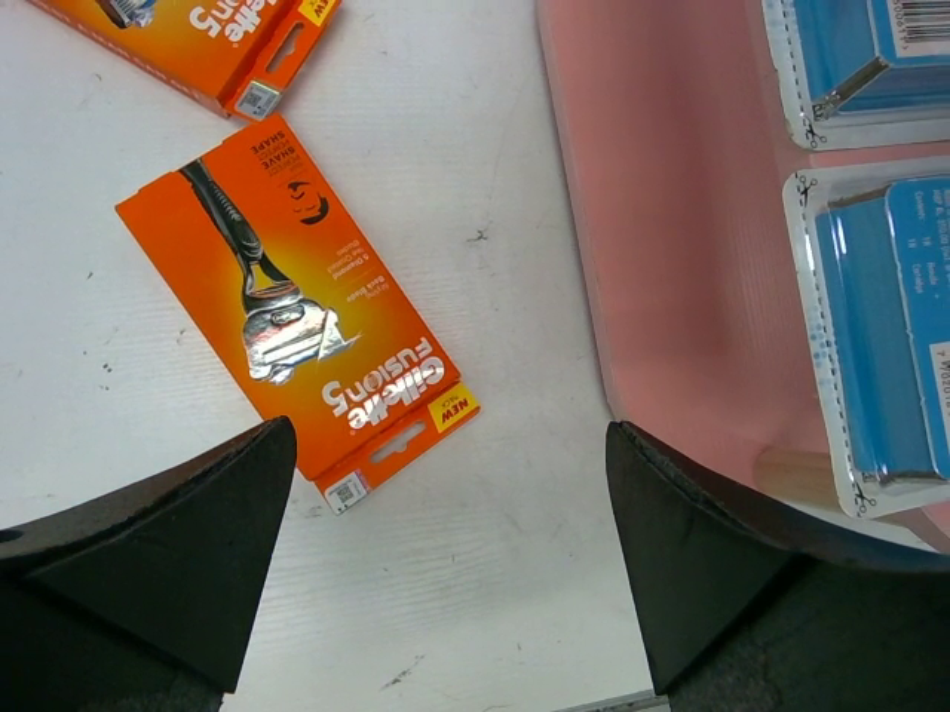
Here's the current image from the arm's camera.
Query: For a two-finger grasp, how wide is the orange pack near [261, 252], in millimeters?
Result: 98
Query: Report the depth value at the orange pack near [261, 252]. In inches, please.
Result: 12.1
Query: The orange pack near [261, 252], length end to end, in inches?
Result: 7.7
